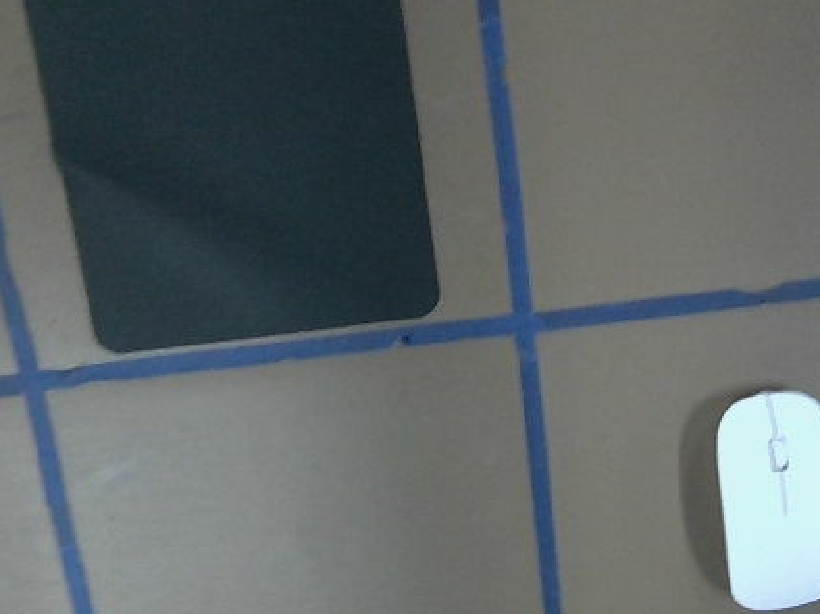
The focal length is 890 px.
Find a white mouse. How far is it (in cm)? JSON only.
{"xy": [780, 484], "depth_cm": 42.6}
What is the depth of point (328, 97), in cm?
39.7
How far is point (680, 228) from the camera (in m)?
0.419
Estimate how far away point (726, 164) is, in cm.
41.3
